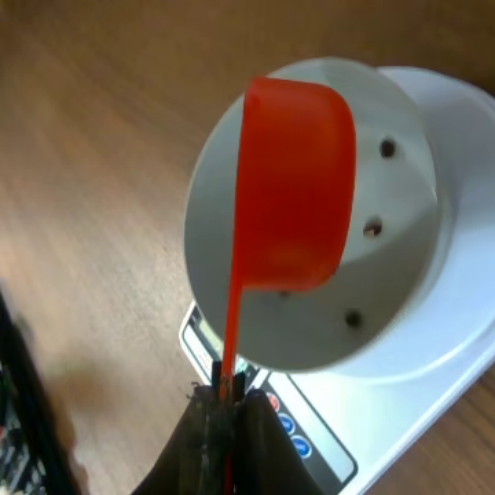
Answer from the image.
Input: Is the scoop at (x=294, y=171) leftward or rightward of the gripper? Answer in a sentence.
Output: The lateral correction needed for the scoop is to the right.
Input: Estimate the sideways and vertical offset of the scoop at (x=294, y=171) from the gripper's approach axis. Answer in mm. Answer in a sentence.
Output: The gripper should go 13 mm to the right and 45 mm up.
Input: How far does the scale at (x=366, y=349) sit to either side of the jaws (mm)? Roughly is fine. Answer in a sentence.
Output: Taken left-right from the claw, the scale is located 41 mm to the right.
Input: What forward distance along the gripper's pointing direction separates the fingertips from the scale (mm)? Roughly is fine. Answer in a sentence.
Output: The scale lies ahead of the gripper tips, along the gripper axis, by 44 mm.
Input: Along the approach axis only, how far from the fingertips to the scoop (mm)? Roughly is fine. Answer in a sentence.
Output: Along where the gripper points, the separation between its tips and the scoop is 25 mm.
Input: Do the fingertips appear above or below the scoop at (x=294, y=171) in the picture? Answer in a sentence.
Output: The fingertips appear below the scoop at (x=294, y=171) in the picture.
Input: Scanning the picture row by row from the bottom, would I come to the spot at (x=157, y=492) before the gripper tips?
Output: Yes.
